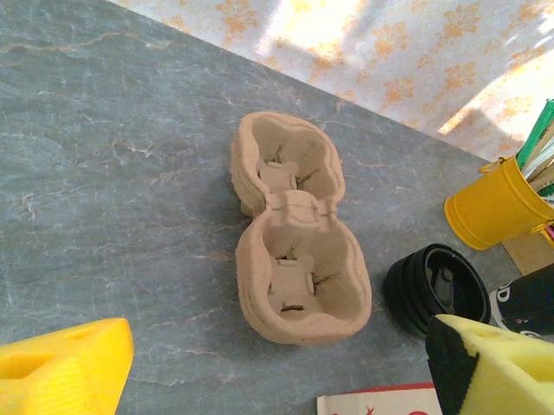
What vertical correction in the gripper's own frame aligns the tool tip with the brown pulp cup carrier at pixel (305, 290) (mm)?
123 millimetres down

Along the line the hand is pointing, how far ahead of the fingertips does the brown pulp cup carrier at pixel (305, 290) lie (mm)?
170 millimetres

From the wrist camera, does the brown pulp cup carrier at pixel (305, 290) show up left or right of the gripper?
right

